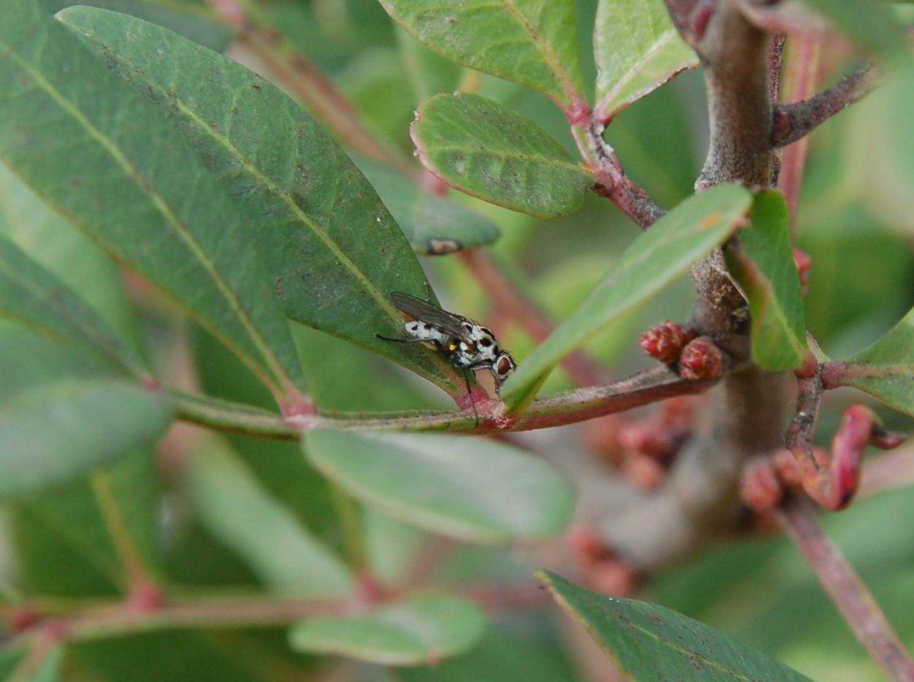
distance from camera to the oval leaf at 278,183: 7.6 cm.
measured depth of the spotted fly at 453,339: 9.0 cm.
measured depth of the tree twig at 819,107: 7.3 cm.
range to point 679,257: 6.3 cm.
point 10,298 depth estimate: 7.0 cm.
depth of point 24,354: 7.3 cm.
sensor-to-point 545,206 distance: 7.5 cm.
